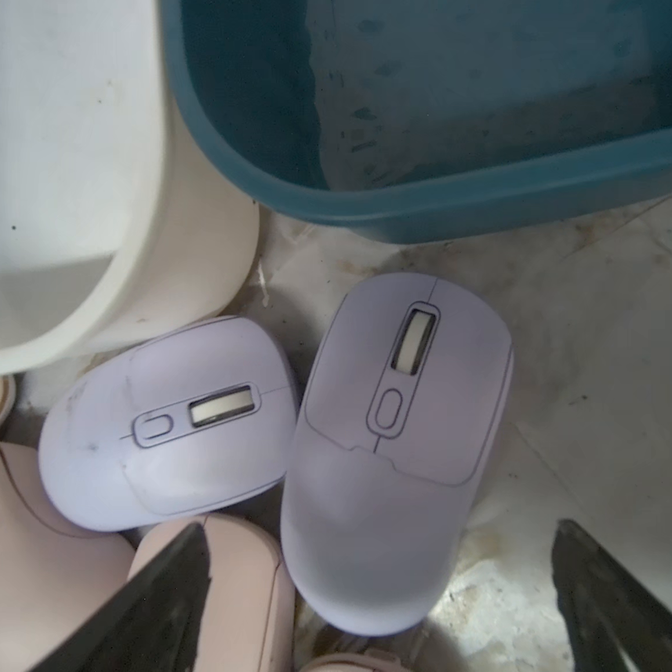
Along where the gripper points, the separation between its tips and the smooth lilac oval mouse seen at x=404, y=400 is 2.2 cm.
For the fingertips to be even with the white oblong plastic bin seen at x=45, y=228, the arm must advance 11.3 cm.
The side of the gripper that the white oblong plastic bin seen at x=45, y=228 is on is the left.
